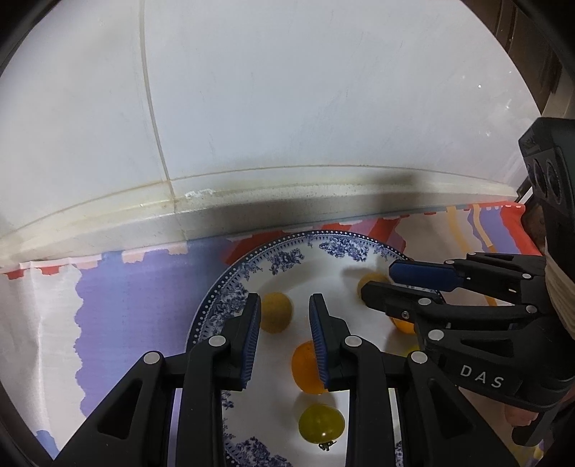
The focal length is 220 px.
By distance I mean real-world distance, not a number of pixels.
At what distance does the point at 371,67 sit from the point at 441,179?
17.8 cm

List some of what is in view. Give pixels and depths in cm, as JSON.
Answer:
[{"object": "yellow-green fruit", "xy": [321, 423], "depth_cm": 9.5}, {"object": "yellow fruit", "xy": [276, 311], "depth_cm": 14.7}, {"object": "orange fruit", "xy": [306, 368], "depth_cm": 11.3}, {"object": "pale raised ledge", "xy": [252, 201], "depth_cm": 16.2}, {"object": "cloth", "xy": [144, 294], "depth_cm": 14.4}]

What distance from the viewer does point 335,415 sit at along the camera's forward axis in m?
0.10

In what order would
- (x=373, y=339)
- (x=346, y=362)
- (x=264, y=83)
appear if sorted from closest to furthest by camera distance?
1. (x=346, y=362)
2. (x=264, y=83)
3. (x=373, y=339)

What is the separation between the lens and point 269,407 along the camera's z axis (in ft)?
0.38

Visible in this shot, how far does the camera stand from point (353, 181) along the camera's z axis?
183 mm

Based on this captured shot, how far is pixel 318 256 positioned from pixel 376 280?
5.4cm

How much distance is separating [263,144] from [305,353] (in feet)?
0.44

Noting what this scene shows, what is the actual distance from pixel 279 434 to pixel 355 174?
0.685 feet

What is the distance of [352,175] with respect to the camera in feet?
0.59

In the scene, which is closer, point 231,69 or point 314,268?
point 231,69

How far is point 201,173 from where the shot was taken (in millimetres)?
142

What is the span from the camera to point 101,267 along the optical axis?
145 mm

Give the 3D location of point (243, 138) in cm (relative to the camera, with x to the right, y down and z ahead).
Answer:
(-2.6, -6.8, 12.8)

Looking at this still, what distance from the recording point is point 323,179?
0.17 meters

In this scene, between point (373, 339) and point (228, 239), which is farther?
point (228, 239)

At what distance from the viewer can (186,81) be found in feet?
0.28

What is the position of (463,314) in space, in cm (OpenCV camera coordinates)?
(7.9, 3.1, 7.1)
